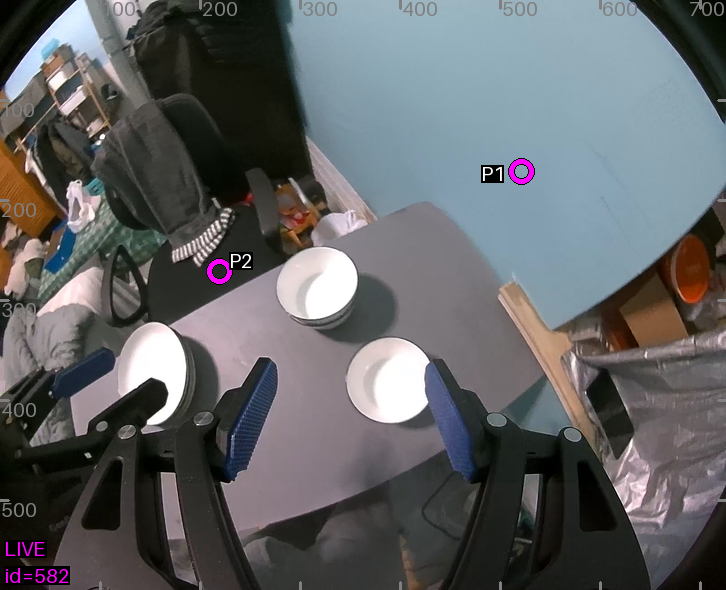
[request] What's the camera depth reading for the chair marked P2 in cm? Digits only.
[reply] 72.0
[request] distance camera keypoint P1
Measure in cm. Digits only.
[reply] 26.5
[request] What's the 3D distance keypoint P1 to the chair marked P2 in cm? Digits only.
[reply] 73.3
